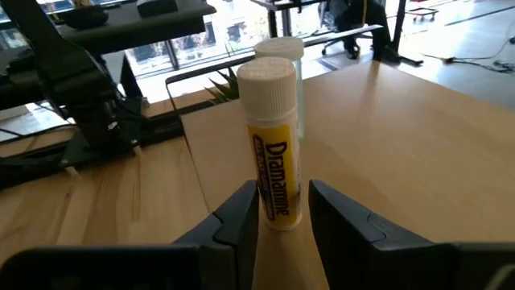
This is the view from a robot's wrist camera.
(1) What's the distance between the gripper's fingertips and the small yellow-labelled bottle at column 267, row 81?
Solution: The small yellow-labelled bottle at column 267, row 81 is 53 millimeters away.
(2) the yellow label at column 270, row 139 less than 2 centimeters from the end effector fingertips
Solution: no
